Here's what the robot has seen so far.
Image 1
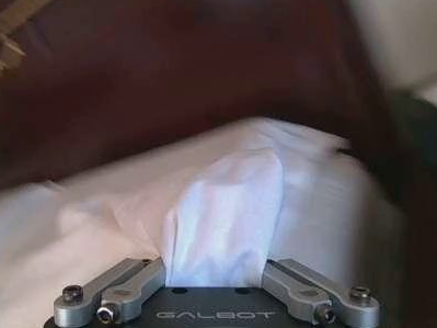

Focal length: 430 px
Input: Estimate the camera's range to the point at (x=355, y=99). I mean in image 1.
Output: 823 millimeters
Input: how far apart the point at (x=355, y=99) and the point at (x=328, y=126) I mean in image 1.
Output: 74 millimeters
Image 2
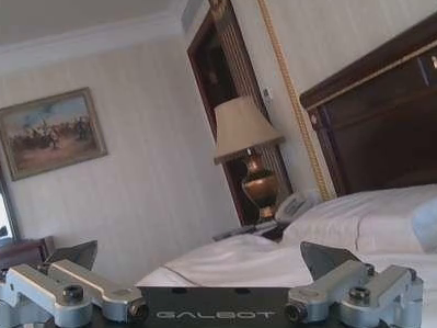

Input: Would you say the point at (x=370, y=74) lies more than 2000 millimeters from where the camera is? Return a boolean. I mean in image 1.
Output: False
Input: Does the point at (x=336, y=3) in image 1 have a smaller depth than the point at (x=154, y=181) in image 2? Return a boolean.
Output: True
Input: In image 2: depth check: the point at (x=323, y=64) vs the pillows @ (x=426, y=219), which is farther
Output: The point at (x=323, y=64)
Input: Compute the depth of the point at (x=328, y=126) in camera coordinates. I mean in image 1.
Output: 862 millimeters
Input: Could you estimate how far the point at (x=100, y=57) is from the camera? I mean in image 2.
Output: 3593 millimeters
